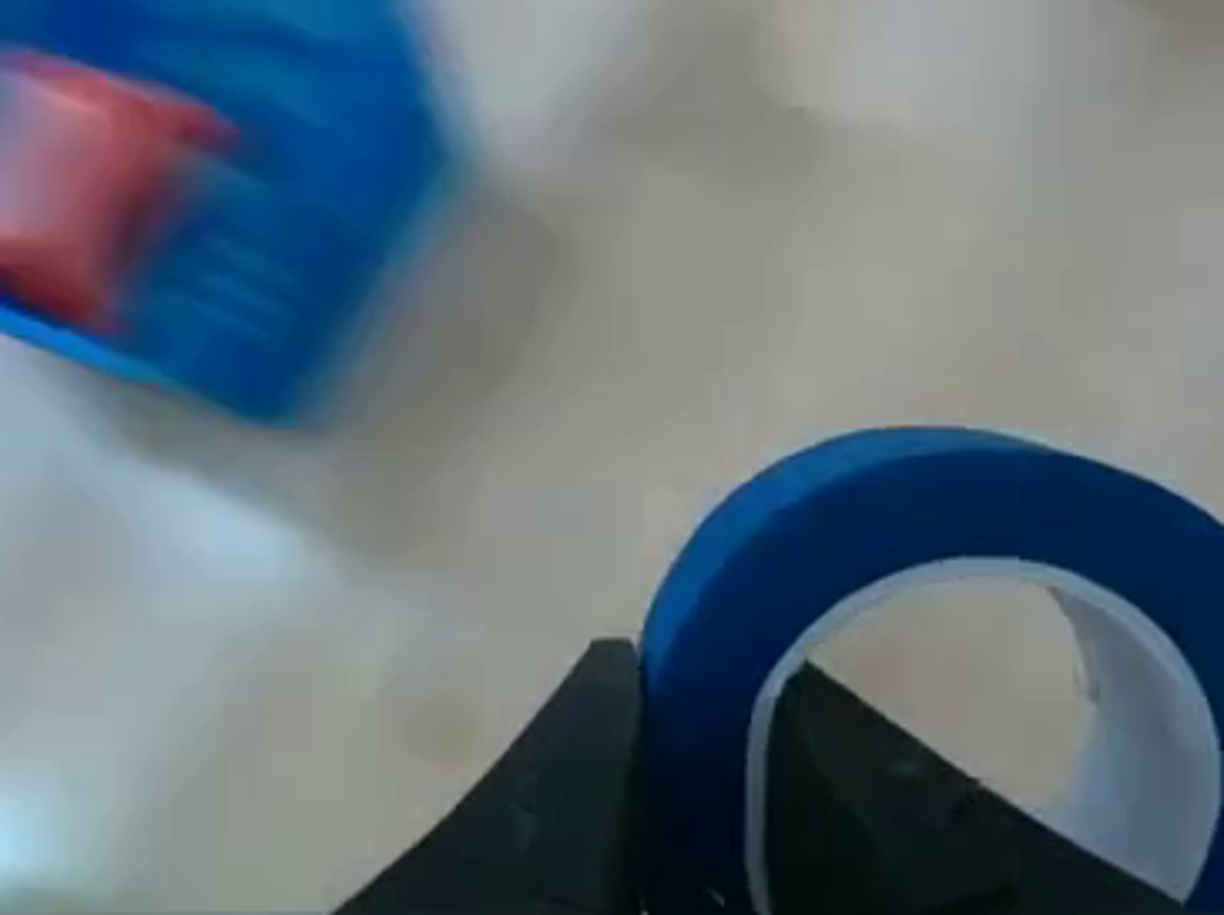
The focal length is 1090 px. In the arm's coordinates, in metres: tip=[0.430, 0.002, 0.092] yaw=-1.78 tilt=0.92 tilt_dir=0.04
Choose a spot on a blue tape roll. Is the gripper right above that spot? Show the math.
Blue tape roll: at (900, 507)
Going straight down, the gripper lands at: (700, 695)
Offset right in the picture ≈ 0.023 m
Offset up in the picture ≈ 0.009 m
Picture right, in the arm's axes = (cos(yaw), sin(yaw)) = (cos(-1.78), sin(-1.78)) = (-0.208, -0.978)
Picture up, in the arm's axes = (-sin(yaw), cos(yaw)) = (0.978, -0.208)
Move = offset right * picture right + offset up * picture up = 0.023 * (-0.208, -0.978) + 0.009 * (0.978, -0.208) = (0.004, -0.024) m
Target = tip + move = (0.430, 0.002) + (0.004, -0.024) = (0.434, -0.022) m
Distance to move = sqrt(0.004^2 + (-0.024)^2) = 0.024 m
Lined up (within 0.02 m)? 0.024 >= 0.02, so no
